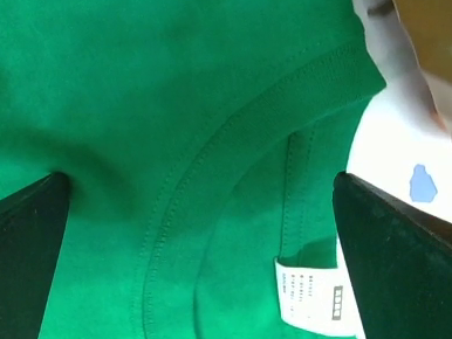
Q1. Which way, and how far, should the hand shift sideways to be centered on the green cloth located at (x=120, y=16) in centimeters? A rough figure will do. Reply in plain English.
A1. Something like 2cm to the left.

Q2. In the direction the gripper is pointing, how far off is the green cloth located at (x=120, y=16) in centimeters? A rough figure will do. Reply in plain English.
A2. The green cloth located at (x=120, y=16) is 3cm ahead.

